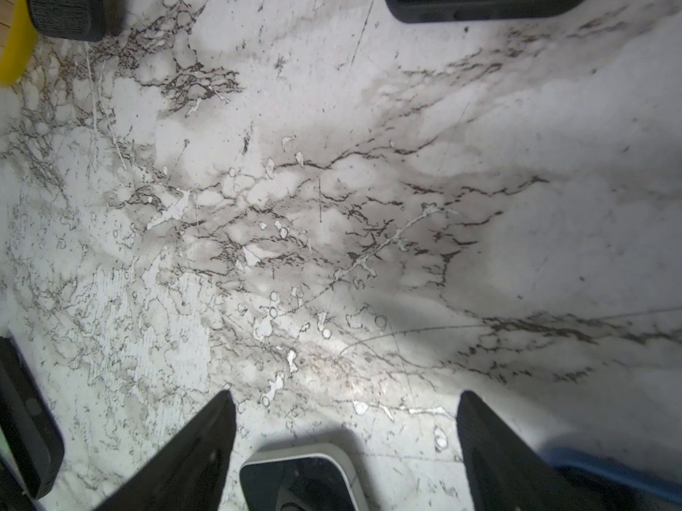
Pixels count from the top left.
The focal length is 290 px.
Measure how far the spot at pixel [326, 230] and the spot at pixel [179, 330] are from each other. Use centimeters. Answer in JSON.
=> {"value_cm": 12}
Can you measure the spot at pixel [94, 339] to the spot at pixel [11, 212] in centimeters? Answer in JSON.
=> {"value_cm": 18}
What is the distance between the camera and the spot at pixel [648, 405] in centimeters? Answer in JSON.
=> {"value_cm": 9}
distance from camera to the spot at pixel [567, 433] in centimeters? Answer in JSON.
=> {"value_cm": 10}
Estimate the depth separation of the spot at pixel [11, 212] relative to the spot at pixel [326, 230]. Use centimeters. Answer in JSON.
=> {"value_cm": 16}
